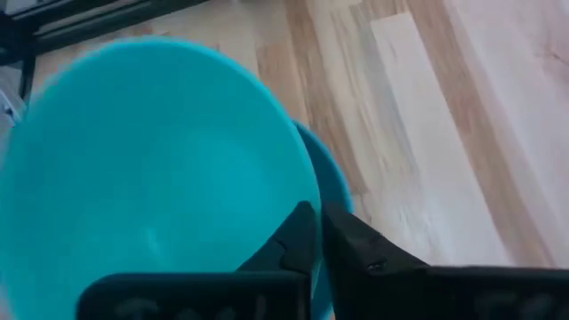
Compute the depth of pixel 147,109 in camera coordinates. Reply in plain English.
The distance from the camera to pixel 147,109 is 14.4 cm.
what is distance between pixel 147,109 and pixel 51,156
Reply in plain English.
The direct distance between pixel 147,109 and pixel 51,156 works out to 5.2 cm.
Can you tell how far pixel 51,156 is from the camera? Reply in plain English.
The estimated depth of pixel 51,156 from the camera is 14.2 cm.
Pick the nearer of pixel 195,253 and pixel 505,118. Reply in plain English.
Comparing pixel 195,253 and pixel 505,118, the smaller distance from the camera belongs to pixel 195,253.
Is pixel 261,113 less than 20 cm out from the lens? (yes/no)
Yes.
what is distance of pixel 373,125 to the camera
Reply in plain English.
Pixel 373,125 appears at a camera distance of 28.0 cm.
